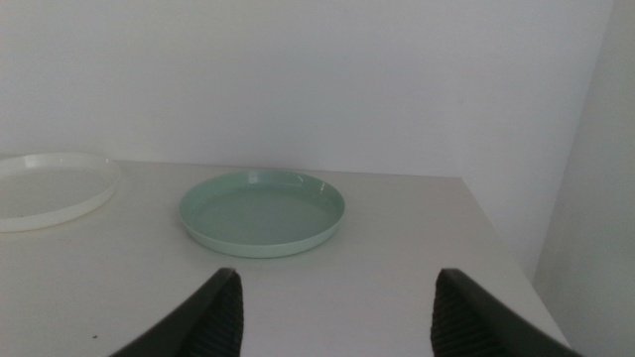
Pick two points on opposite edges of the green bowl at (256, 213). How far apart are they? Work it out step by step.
Physical span ≈ 18.1 cm
Opposite edges: (180, 214), (342, 214)
Span in the image = 342 − 180 = 162 px
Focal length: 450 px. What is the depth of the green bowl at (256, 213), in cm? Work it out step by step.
Depth = focal length × physical span / span in the image = 450 × 18.1 / 162 = 50.3 cm
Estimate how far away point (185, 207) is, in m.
0.51
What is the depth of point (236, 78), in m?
0.60
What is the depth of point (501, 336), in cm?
8.3
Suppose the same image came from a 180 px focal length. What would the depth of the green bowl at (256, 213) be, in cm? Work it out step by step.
Depth = focal length × physical span / span in the image = 180 × 18.1 / 162 = 20.1 cm
